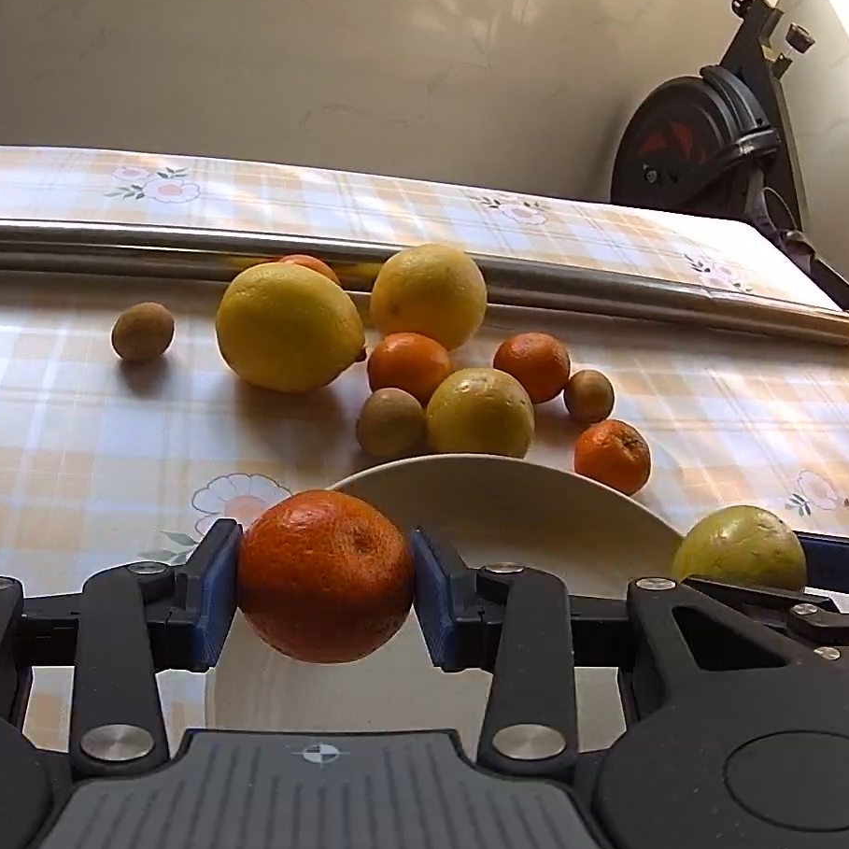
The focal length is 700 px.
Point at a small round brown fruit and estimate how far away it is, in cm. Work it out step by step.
Location: (146, 328)
Opposite edges: (120, 356), (166, 309)
Apparent size = sqrt((166 - 120)^2 + (356 - 309)^2) = 66 px
Real size: about 3.0 cm
Depth = focal length * real size / apparent size = 700 * 3.0 / 66 = 31.8 cm
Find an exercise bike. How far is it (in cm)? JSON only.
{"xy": [706, 147], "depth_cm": 116.6}
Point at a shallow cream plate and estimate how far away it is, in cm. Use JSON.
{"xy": [499, 509], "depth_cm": 26.2}
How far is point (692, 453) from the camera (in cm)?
33.1
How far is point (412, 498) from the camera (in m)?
0.25
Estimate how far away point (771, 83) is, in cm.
100.1
